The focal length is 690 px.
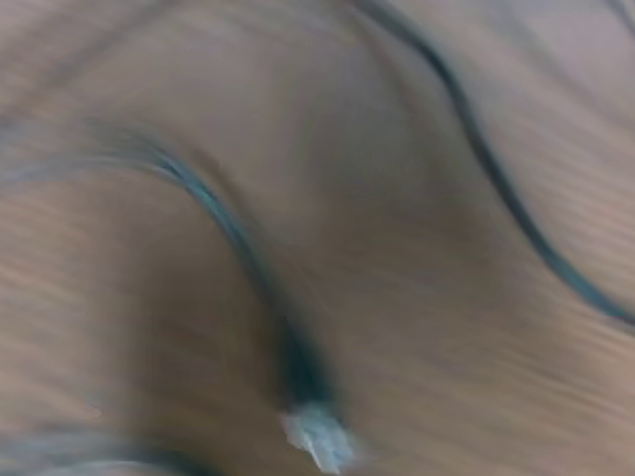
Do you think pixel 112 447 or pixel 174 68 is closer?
pixel 112 447

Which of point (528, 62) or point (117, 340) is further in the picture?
point (528, 62)

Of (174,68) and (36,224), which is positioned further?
(174,68)

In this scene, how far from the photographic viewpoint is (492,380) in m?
0.234

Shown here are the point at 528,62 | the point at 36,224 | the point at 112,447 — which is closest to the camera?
the point at 112,447

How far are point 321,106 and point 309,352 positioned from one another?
9.4 cm

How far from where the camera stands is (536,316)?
0.803 ft

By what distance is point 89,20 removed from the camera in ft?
0.855

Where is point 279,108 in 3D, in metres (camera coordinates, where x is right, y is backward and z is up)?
(-0.014, -0.259, 0.047)

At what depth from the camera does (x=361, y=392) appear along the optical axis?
0.741 ft

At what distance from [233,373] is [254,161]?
77mm

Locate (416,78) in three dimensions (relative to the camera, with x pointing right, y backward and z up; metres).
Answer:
(0.039, -0.273, 0.062)

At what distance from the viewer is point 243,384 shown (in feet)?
0.726

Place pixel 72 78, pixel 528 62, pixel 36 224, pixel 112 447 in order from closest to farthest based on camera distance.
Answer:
1. pixel 112 447
2. pixel 36 224
3. pixel 72 78
4. pixel 528 62

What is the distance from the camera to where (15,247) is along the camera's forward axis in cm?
22.7

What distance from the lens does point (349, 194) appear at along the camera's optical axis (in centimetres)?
25.1

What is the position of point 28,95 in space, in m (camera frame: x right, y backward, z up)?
(-0.099, -0.247, 0.049)

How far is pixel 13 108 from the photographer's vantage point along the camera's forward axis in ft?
0.800

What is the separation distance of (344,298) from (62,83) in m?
0.125

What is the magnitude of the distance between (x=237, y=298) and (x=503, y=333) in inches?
3.73

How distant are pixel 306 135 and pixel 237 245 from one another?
5.0 centimetres

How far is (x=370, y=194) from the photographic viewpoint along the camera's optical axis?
0.252m

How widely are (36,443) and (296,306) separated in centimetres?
9.0
